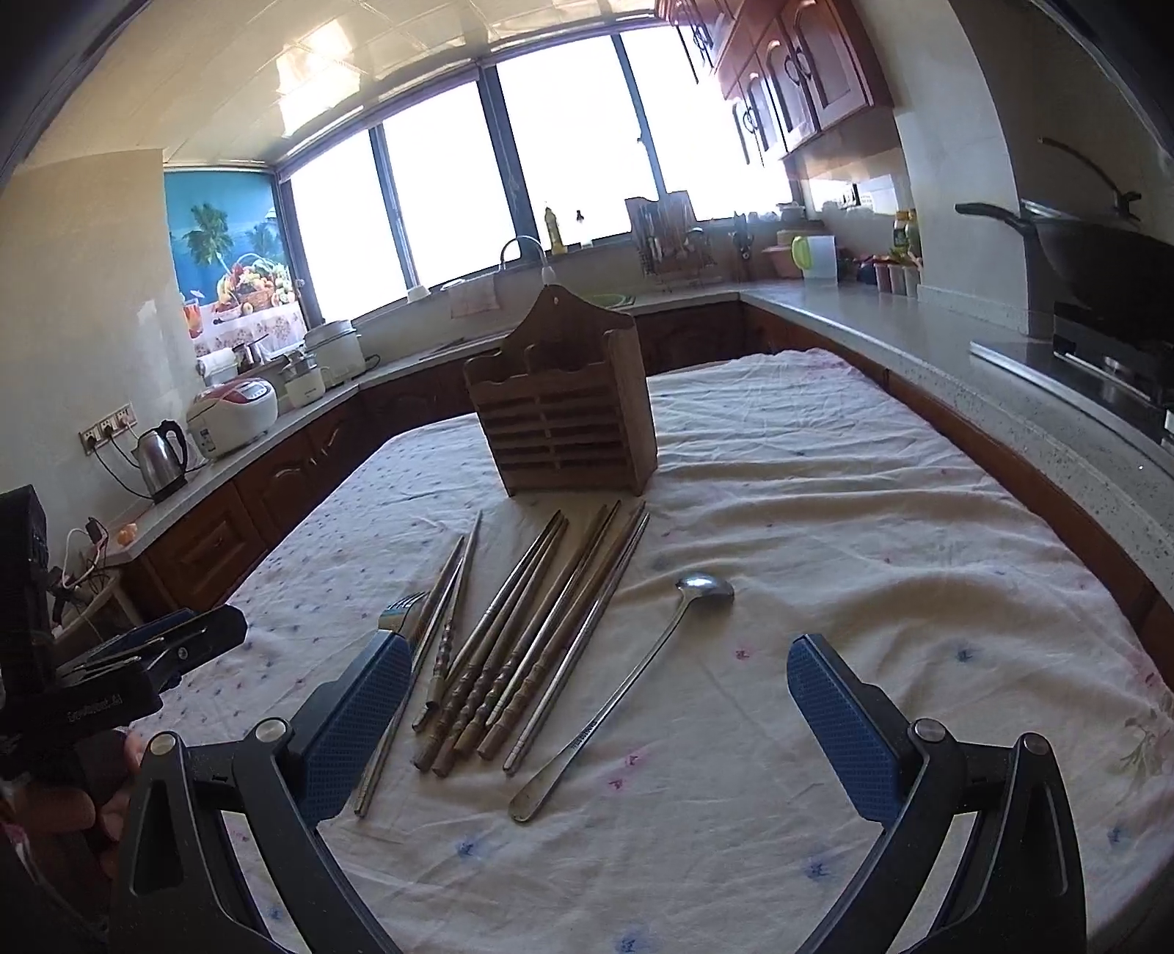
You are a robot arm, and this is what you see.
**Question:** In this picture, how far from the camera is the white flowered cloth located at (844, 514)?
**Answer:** about 0.288 m

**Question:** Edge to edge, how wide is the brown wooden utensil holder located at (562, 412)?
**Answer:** about 0.158 m

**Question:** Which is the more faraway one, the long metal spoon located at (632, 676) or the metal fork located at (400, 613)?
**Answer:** the metal fork

